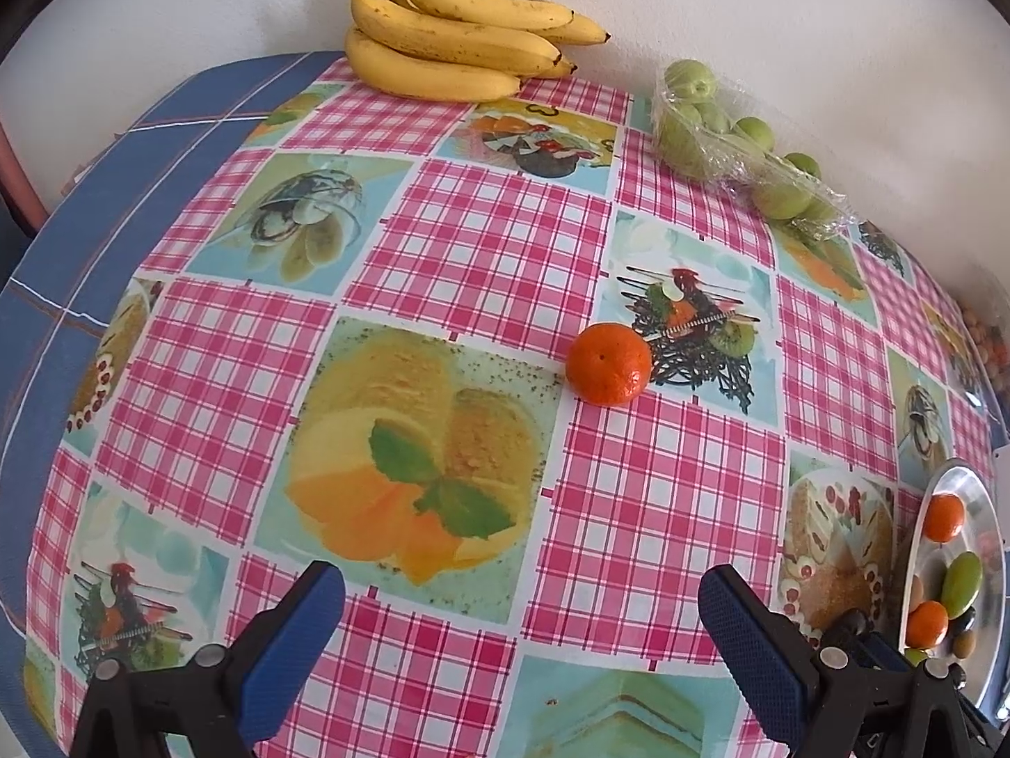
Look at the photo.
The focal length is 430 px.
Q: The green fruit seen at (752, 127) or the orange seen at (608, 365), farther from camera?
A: the green fruit
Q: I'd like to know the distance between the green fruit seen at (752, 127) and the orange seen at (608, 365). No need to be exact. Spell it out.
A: thirty-one centimetres
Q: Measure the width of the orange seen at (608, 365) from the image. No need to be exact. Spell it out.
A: four centimetres
